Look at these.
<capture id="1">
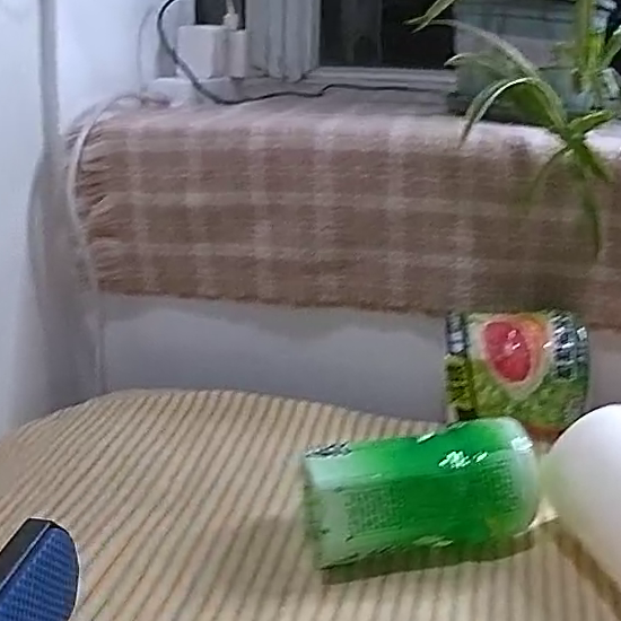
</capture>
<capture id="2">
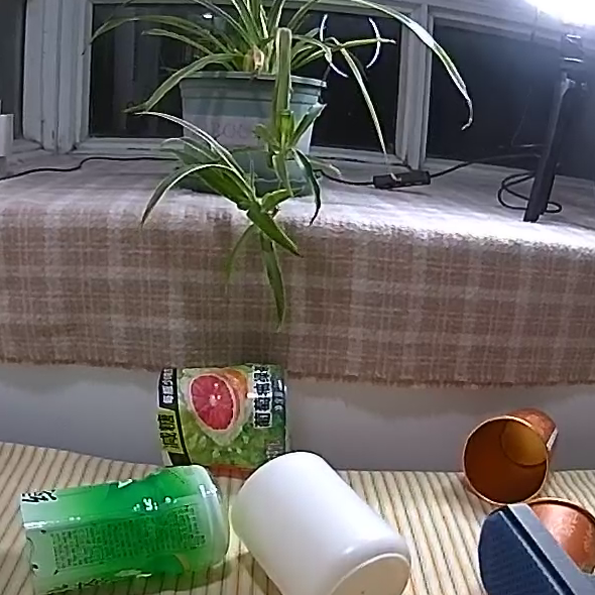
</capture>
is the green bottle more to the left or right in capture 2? left
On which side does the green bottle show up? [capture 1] right
